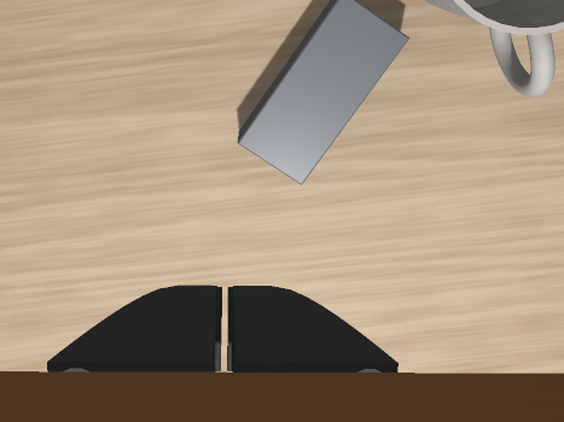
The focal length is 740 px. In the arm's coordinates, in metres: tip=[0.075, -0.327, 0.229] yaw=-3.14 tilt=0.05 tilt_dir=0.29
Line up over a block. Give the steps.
Block: pixel (320, 87)
Going straight down, the gripper lands at: (251, 61)
Offset right in the image ≈ 0.037 m
Offset up in the image ≈ -0.009 m
Image right, in the arm's axes = (cos(yaw), sin(yaw)) = (cos(-3.14), sin(-3.14)) = (-1.000, -0.002)
Image up, in the arm's axes = (-sin(yaw), cos(yaw)) = (0.002, -1.000)
Move = offset right * image right + offset up * image up = 0.037 * (-1.000, -0.002) + (-0.009) * (0.002, -1.000) = (-0.037, 0.009) m
Target = tip + move = (0.075, -0.327) + (-0.037, 0.009) = (0.038, -0.318) m
Length of the move = sqrt((-0.037)^2 + 0.009^2) = 0.038 m
Lined up before the move (within 0.02 m)? 0.038 >= 0.02, so no
